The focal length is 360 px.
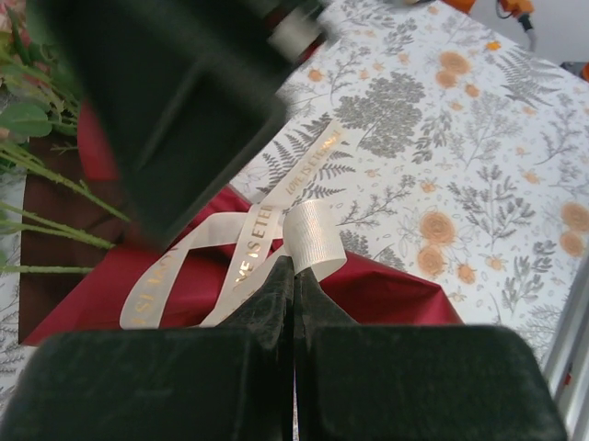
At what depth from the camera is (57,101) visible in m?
0.343

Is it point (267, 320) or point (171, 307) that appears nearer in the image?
point (267, 320)

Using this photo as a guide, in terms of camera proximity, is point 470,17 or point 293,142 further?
point 470,17

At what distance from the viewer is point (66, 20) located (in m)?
0.091

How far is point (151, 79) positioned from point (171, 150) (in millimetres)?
21

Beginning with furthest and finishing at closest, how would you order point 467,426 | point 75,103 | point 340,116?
point 340,116, point 75,103, point 467,426

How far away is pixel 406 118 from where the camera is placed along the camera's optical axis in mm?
458

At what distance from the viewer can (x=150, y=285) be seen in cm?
23.4

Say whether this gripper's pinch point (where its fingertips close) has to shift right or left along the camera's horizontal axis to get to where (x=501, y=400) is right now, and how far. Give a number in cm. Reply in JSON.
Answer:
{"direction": "right", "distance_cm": 1.6}

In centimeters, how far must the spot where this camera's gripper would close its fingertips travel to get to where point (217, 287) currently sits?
13.5

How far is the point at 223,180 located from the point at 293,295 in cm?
4.0

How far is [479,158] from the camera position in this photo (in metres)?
0.442

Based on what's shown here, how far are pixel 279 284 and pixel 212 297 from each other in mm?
165

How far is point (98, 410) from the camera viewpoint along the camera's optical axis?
0.029m

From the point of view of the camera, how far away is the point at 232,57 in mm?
85

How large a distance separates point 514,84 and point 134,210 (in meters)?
0.577

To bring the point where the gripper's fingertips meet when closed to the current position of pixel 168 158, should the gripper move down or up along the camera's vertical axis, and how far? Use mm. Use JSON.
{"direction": "up", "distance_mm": 38}

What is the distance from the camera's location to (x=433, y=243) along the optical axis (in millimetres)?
382

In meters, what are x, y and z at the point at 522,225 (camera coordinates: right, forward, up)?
(0.263, 0.405, -0.005)

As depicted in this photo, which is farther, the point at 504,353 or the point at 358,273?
the point at 358,273

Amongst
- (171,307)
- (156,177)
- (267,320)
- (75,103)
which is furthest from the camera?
(75,103)

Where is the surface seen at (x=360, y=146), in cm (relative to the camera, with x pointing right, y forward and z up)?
(8.2, 42.8, 8.9)

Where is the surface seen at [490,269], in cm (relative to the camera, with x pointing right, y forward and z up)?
(20.9, 37.6, -5.1)

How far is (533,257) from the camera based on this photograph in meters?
0.388

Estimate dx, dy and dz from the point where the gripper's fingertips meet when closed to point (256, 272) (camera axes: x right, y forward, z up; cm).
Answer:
(-2.6, 11.2, -1.8)

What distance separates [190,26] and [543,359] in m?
0.410

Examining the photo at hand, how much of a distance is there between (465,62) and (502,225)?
0.266 metres
